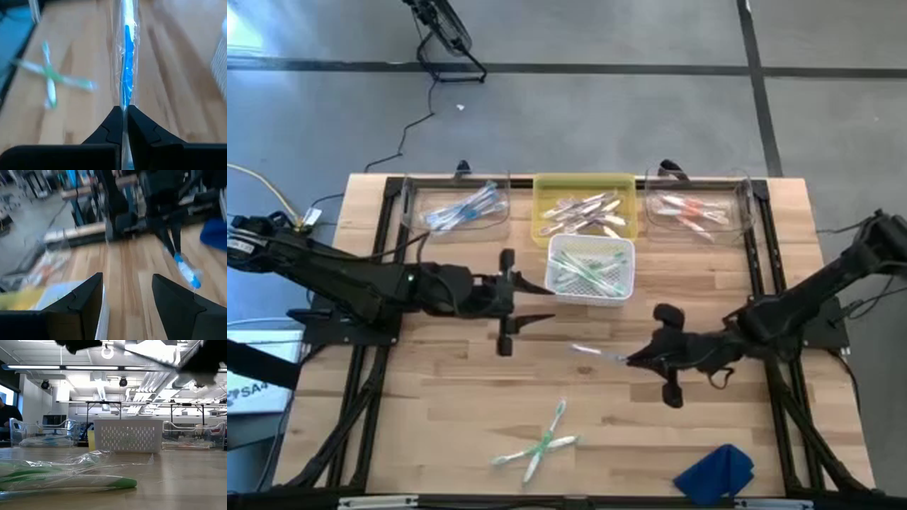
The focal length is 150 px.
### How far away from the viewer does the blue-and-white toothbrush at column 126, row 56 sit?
113 mm

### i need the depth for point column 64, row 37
402 mm

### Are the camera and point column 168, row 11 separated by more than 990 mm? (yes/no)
no

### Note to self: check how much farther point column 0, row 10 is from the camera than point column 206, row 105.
303 mm

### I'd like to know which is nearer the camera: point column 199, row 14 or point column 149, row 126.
point column 149, row 126

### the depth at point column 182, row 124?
235 mm

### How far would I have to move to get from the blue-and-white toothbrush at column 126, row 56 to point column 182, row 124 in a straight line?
176 mm

